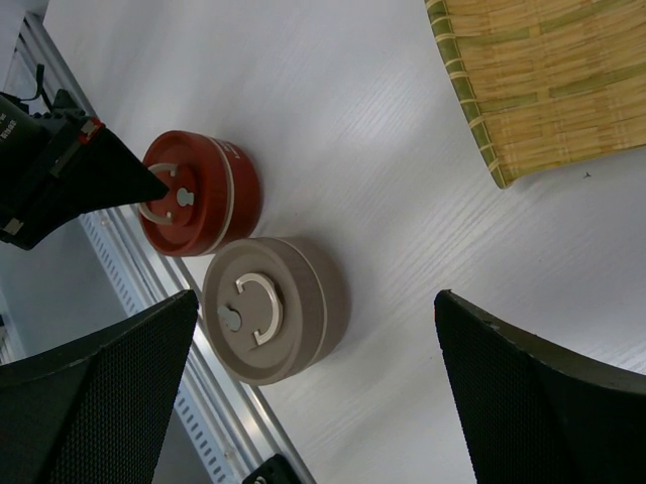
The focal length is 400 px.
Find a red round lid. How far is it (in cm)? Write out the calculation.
Pixel: (189, 217)
Edge pixels: (185, 256), (189, 133)
Span in pixels = sqrt((189 - 185)^2 + (256 - 133)^2) = 123 px
Real span ≈ 10.7 cm
Distance from the camera = focal length * real span / span in pixels = 400 * 10.7 / 123 = 34.8 cm
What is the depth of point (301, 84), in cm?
34.9
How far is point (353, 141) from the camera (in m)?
0.321
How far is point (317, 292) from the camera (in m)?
0.293
